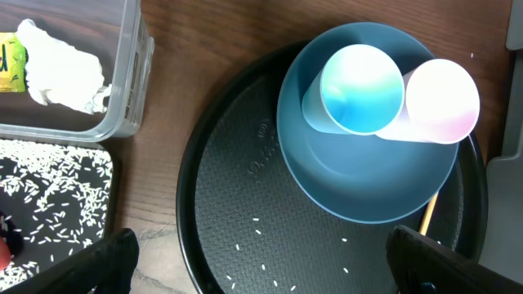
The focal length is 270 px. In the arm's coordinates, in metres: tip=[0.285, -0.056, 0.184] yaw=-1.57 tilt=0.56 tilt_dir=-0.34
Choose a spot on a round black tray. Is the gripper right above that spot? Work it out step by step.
Round black tray: pixel (239, 188)
Going straight down, the gripper lands at: (226, 190)
Offset right in the picture: about 0.014 m
Offset up in the picture: about 0.003 m
Picture right, in the arm's axes = (cos(yaw), sin(yaw)) = (cos(-1.57), sin(-1.57)) = (0.001, -1.000)
Picture up, in the arm's axes = (-sin(yaw), cos(yaw)) = (1.000, 0.001)
Move = offset right * picture right + offset up * picture up = 0.014 * (0.001, -1.000) + 0.003 * (1.000, 0.001) = (0.003, -0.014) m
New position = tip + move = (0.285, -0.056) + (0.003, -0.014) = (0.288, -0.070) m
Distance to move = sqrt(0.003^2 + (-0.014)^2) = 0.014 m
Lined up (within 0.02 m)? 0.014 < 0.02, so yes
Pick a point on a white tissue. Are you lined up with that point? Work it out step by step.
White tissue: pixel (64, 77)
Going straight down, the gripper lands at: (226, 190)
Offset right in the picture: about -0.146 m
Offset up in the picture: about 0.104 m
Picture right, in the arm's axes = (cos(yaw), sin(yaw)) = (cos(-1.57), sin(-1.57)) = (0.001, -1.000)
Picture up, in the arm's axes = (-sin(yaw), cos(yaw)) = (1.000, 0.001)
Move = offset right * picture right + offset up * picture up = -0.146 * (0.001, -1.000) + 0.104 * (1.000, 0.001) = (0.104, 0.146) m
New position = tip + move = (0.285, -0.056) + (0.104, 0.146) = (0.389, 0.090) m
Distance to move = sqrt(0.104^2 + 0.146^2) = 0.179 m
Lined up (within 0.02 m)? 0.179 >= 0.02, so no
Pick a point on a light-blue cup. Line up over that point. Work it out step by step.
Light-blue cup: pixel (355, 94)
Going straight down, the gripper lands at: (226, 190)
Offset right in the picture: about 0.123 m
Offset up in the picture: about 0.099 m
Picture right, in the arm's axes = (cos(yaw), sin(yaw)) = (cos(-1.57), sin(-1.57)) = (0.001, -1.000)
Picture up, in the arm's axes = (-sin(yaw), cos(yaw)) = (1.000, 0.001)
Move = offset right * picture right + offset up * picture up = 0.123 * (0.001, -1.000) + 0.099 * (1.000, 0.001) = (0.099, -0.123) m
New position = tip + move = (0.285, -0.056) + (0.099, -0.123) = (0.384, -0.179) m
Distance to move = sqrt(0.099^2 + (-0.123)^2) = 0.158 m
Lined up already (within 0.02 m)? 0.158 >= 0.02, so no
